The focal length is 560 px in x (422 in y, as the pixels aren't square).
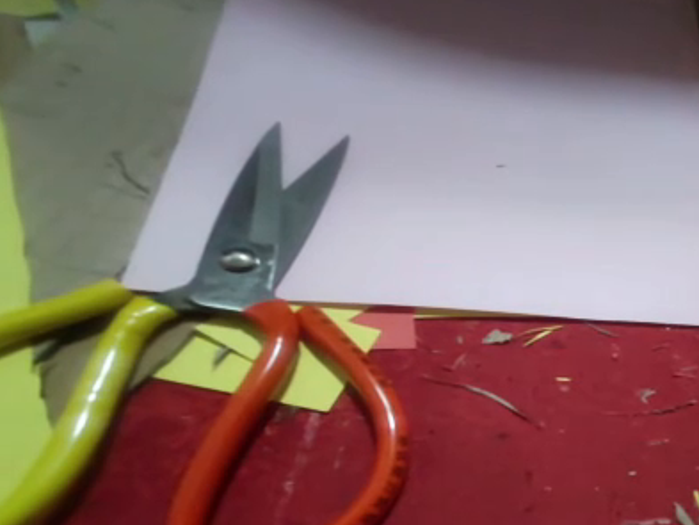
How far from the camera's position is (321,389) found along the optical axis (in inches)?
6.82

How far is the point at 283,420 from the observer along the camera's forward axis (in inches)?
6.63

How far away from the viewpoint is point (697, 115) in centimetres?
25.5

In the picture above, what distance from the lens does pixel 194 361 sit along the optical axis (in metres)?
0.188

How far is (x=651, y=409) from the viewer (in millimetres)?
149

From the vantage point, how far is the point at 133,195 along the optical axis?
231 mm
